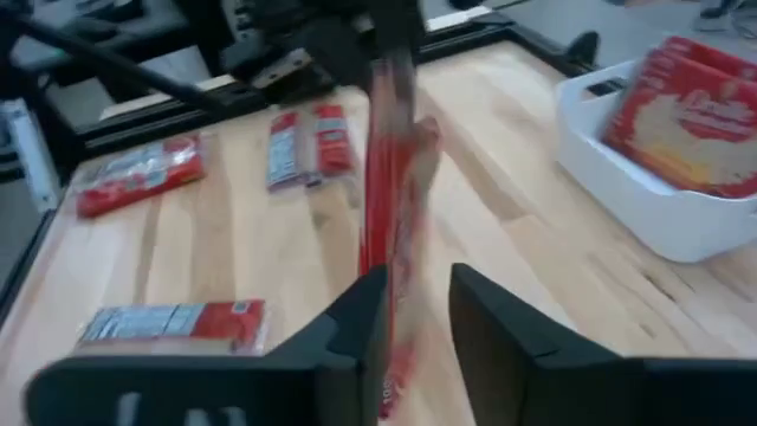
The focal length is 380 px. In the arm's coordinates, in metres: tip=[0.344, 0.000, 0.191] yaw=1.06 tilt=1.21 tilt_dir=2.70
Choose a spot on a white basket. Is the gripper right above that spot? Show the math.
White basket: at (690, 224)
Where the gripper would land: below the image
Gap right in the image ≈ 0.196 m
Gap up in the image ≈ 0.139 m
Image right, in the arm's axes = (cos(yaw), sin(yaw)) = (cos(1.06), sin(1.06)) = (0.489, 0.872)
Image up, in the arm's axes = (-sin(yaw), cos(yaw)) = (-0.872, 0.489)
Move = gap right × image right + gap up × image up = 0.196 × (0.489, 0.872) + 0.139 × (-0.872, 0.489) = (-0.025, 0.239) m
Target = tip + move = (0.344, 0.000) + (-0.025, 0.239) = (0.319, 0.239) m
Length of the move = √((-0.025)² + 0.239²) = 0.240 m
Lined up (within 0.02 m)? 0.240 ≥ 0.02, so no
